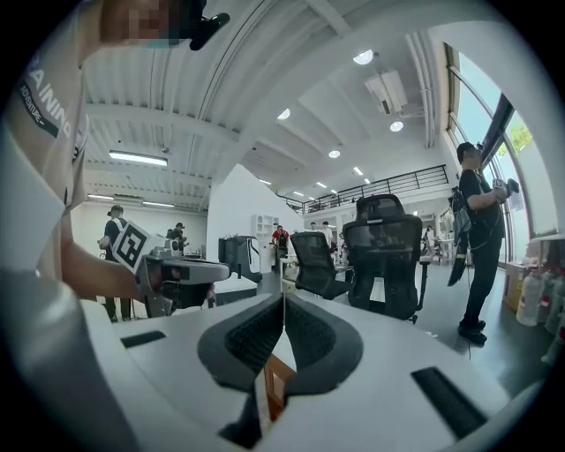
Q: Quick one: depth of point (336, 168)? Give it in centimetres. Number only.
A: 615.8
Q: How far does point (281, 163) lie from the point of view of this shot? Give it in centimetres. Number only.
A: 680.6
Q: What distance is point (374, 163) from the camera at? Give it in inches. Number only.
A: 194.4
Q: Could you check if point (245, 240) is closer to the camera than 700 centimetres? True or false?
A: True.
